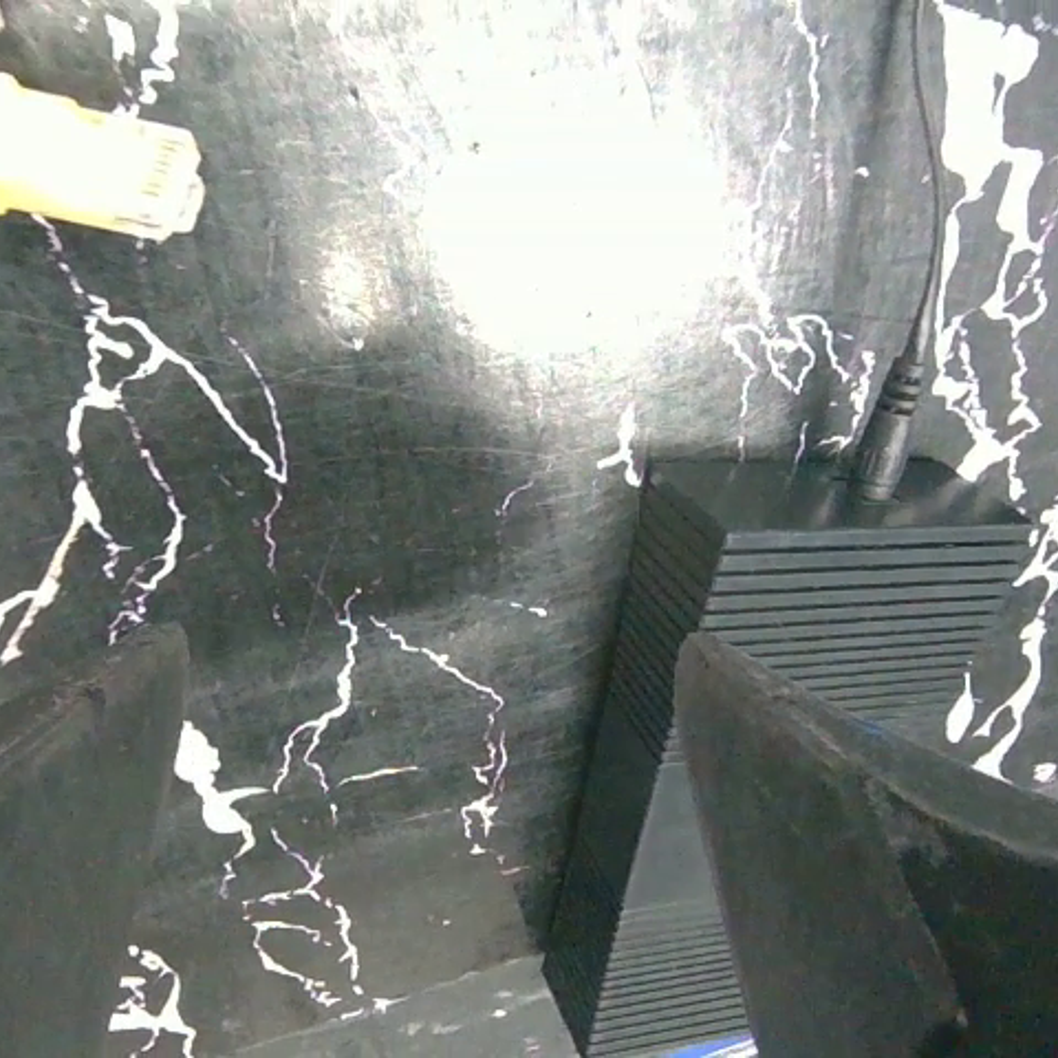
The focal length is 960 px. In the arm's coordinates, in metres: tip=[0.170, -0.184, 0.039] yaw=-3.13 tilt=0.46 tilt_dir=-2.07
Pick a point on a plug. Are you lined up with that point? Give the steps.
Plug: pixel (124, 177)
Going straight down, the gripper lands at: (389, 560)
Error right in the picture ≈ -0.035 m
Error up in the picture ≈ 0.070 m
Picture right, in the arm's axes = (cos(yaw), sin(yaw)) = (cos(-3.13), sin(-3.13)) = (-1.000, -0.012)
Picture up, in the arm's axes = (-sin(yaw), cos(yaw)) = (0.012, -1.000)
Move = error right * picture right + error up * picture up = -0.035 * (-1.000, -0.012) + 0.070 * (0.012, -1.000) = (0.036, -0.070) m
Target = tip + move = (0.170, -0.184) + (0.036, -0.070) = (0.206, -0.254) m
Length of the move = sqrt(0.036^2 + (-0.070)^2) = 0.079 m
Lined up (within 0.02 m)? 0.079 >= 0.02, so no
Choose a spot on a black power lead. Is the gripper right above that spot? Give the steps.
Black power lead: pixel (887, 419)
Going straight down, the gripper lands at: (389, 560)
Error right in the picture ≈ 0.087 m
Error up in the picture ≈ 0.026 m
Picture right, in the arm's axes = (cos(yaw), sin(yaw)) = (cos(-3.13), sin(-3.13)) = (-1.000, -0.012)
Picture up, in the arm's axes = (-sin(yaw), cos(yaw)) = (0.012, -1.000)
Move = error right * picture right + error up * picture up = 0.087 * (-1.000, -0.012) + 0.026 * (0.012, -1.000) = (-0.087, -0.027) m
Target = tip + move = (0.170, -0.184) + (-0.087, -0.027) = (0.083, -0.211) m
Length of the move = sqrt((-0.087)^2 + (-0.027)^2) = 0.091 m
Lined up (within 0.02 m)? 0.091 >= 0.02, so no
